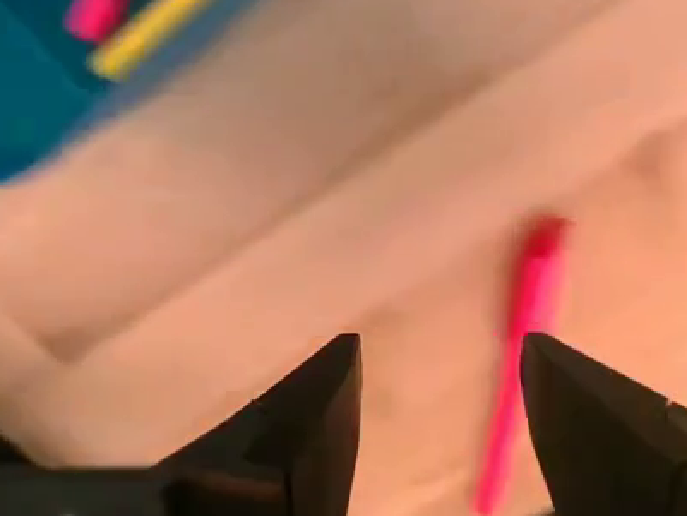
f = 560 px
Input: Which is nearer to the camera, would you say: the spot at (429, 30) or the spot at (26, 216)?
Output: the spot at (429, 30)
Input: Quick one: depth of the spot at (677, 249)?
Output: 7.7 inches
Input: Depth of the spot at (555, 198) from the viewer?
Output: 7.5 inches
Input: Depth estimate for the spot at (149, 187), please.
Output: 7.7 inches
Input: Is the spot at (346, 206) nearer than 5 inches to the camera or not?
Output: no
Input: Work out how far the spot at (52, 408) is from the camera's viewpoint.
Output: 9.1 inches
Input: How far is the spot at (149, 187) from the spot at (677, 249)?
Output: 7.5 inches
